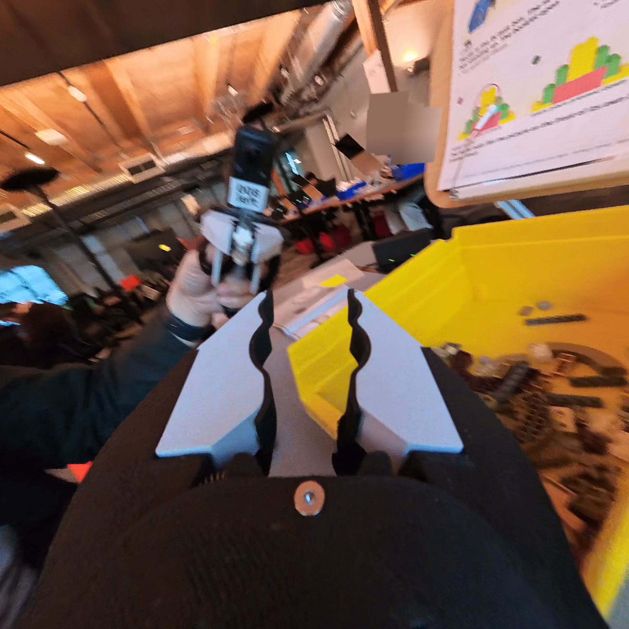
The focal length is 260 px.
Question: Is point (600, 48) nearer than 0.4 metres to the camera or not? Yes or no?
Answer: yes

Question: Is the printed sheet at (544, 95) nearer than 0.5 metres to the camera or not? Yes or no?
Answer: yes

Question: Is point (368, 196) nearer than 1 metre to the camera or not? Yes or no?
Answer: no

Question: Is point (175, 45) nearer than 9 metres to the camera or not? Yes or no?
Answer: yes

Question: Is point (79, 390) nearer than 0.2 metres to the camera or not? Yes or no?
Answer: no

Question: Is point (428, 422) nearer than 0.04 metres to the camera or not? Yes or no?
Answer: no

